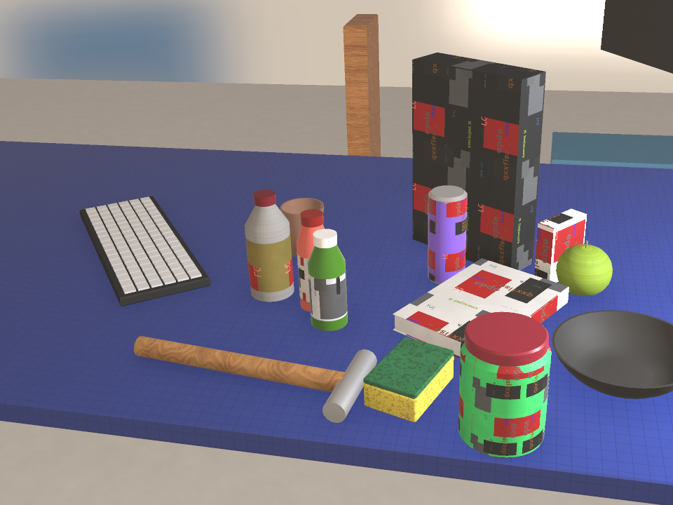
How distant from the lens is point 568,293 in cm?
112.2

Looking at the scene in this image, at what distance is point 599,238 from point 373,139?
1.265m

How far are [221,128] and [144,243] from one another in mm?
3653

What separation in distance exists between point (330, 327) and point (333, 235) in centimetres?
12.5

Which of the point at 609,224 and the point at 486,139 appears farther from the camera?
the point at 609,224

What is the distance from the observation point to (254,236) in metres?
1.125

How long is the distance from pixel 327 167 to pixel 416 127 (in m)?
0.419

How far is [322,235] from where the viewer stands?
105.0 centimetres

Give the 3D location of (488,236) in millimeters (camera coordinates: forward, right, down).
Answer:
(1206, 219, -24)

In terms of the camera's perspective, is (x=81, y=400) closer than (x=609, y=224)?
Yes

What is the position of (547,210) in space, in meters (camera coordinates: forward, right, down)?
(1.405, 0.353, -0.070)

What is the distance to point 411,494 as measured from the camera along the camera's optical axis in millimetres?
2096

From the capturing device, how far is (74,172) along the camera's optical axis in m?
1.667

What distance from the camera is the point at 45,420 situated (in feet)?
3.191

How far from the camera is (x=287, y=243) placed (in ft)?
3.747

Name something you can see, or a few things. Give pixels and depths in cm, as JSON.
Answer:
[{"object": "bottle", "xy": [268, 250], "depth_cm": 112.9}, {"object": "jar", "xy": [504, 384], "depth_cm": 80.6}]

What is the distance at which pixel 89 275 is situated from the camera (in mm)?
1260

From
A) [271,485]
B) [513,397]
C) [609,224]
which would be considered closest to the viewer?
[513,397]
